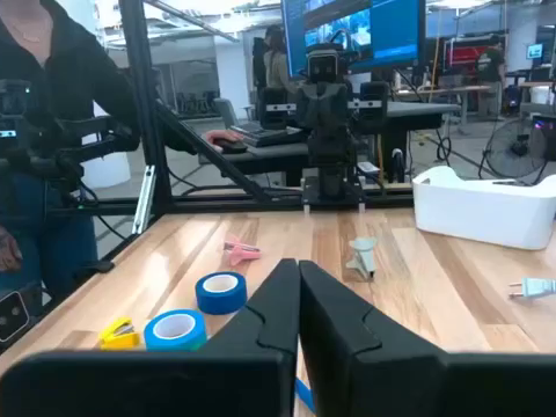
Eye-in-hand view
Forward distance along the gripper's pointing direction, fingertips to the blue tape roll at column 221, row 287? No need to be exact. 0.31 m
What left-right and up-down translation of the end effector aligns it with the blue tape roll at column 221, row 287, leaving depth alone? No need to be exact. Left by 0.06 m, down by 0.20 m
